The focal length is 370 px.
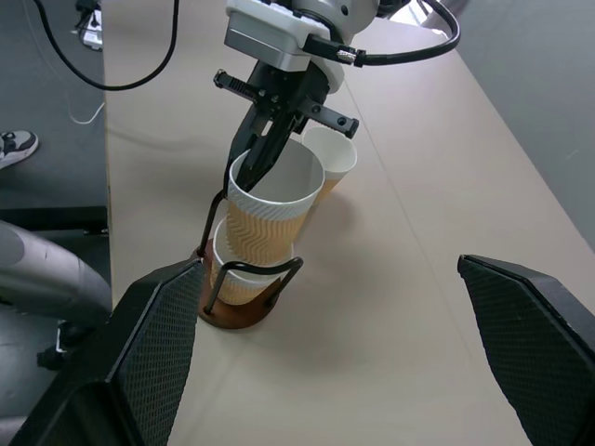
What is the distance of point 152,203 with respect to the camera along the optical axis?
1.320ft

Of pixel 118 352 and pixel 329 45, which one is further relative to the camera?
pixel 329 45

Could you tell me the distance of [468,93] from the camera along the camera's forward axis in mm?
792

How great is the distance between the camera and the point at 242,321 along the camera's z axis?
37.3cm

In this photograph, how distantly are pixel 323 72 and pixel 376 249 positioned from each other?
0.280 metres

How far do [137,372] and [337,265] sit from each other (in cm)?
39.4

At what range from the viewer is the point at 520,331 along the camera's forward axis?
7.7 centimetres

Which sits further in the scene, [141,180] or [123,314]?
[141,180]

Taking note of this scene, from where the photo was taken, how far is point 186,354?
8.8cm

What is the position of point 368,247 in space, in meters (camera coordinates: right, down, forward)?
(0.095, 0.030, 0.481)

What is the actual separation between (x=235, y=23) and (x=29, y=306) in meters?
0.519

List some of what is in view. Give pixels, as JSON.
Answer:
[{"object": "wire cup holder", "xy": [236, 317]}]

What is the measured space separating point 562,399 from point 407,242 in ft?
1.506

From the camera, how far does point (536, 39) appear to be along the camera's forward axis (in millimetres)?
882

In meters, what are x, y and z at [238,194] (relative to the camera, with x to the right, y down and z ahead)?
(-0.037, -0.019, 0.241)

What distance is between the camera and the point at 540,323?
0.071 metres

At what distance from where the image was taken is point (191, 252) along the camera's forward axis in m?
0.393

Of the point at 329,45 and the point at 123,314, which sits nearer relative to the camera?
the point at 123,314
